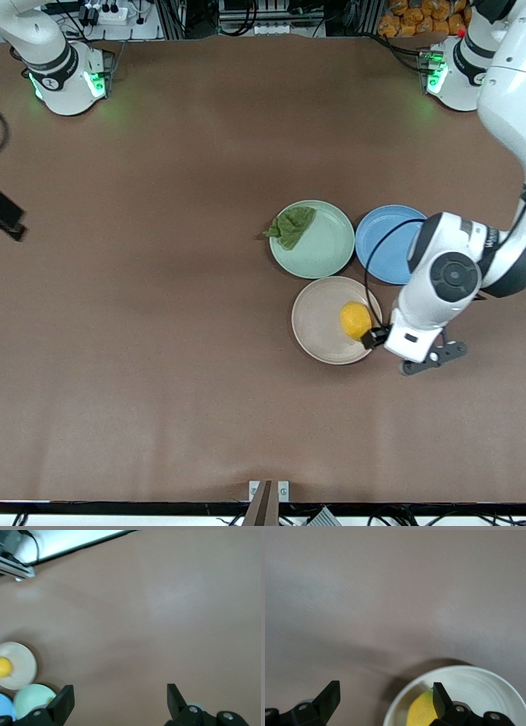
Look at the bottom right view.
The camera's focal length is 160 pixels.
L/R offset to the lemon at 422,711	right 3.8 centimeters
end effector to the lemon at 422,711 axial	0.7 centimeters
